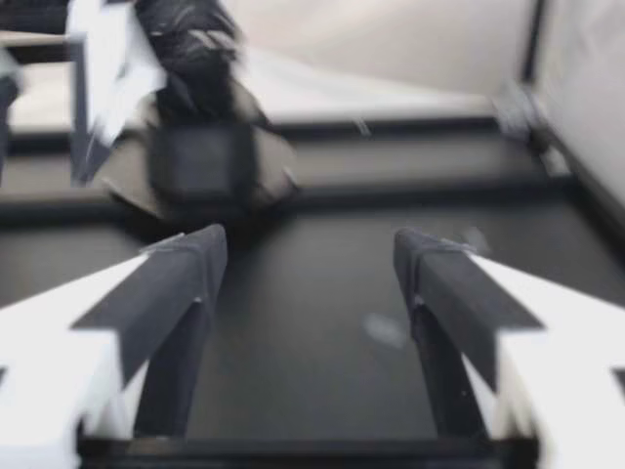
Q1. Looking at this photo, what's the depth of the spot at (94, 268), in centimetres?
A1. About 59.8 centimetres from the camera.

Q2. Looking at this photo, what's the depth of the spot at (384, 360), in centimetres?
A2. About 50.4 centimetres from the camera.

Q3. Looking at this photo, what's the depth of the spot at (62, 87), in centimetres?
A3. About 79.7 centimetres from the camera.

